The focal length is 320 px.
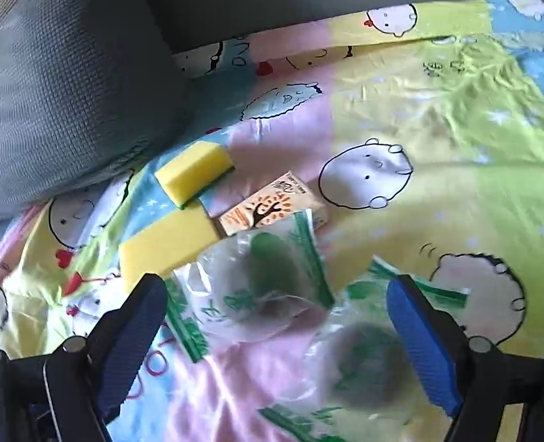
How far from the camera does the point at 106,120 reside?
1.079 feet

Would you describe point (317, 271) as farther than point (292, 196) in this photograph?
No

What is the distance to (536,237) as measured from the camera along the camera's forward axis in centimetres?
16.3

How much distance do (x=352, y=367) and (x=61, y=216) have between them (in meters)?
0.443

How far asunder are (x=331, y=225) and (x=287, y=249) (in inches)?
2.84

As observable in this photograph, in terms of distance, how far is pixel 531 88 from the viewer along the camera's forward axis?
23.1 cm

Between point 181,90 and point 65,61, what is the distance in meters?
0.166

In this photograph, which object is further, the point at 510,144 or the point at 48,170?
the point at 48,170

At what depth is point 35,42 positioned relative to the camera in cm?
27.8

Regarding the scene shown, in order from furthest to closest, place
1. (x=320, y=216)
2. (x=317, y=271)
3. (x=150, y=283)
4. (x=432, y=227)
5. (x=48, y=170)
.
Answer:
(x=48, y=170)
(x=320, y=216)
(x=432, y=227)
(x=317, y=271)
(x=150, y=283)

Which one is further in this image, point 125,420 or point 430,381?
point 125,420

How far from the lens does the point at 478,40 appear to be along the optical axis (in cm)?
30.0

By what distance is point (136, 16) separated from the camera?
12.92 inches

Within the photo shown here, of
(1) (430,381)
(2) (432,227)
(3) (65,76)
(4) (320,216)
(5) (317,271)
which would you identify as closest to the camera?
(1) (430,381)

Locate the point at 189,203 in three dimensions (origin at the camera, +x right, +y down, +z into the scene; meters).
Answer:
(-0.070, -0.014, 0.268)

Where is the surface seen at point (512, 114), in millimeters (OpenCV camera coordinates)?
(223, -94, 225)

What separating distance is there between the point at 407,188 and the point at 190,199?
0.575 feet

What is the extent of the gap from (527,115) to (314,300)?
0.257 meters

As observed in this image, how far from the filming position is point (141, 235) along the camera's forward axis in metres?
0.266

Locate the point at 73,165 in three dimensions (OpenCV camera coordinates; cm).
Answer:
(-25.4, -6.5, 35.1)

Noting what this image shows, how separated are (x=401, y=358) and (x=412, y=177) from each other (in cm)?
15.2

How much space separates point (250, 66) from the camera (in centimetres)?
43.8

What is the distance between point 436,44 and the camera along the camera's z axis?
12.92 inches
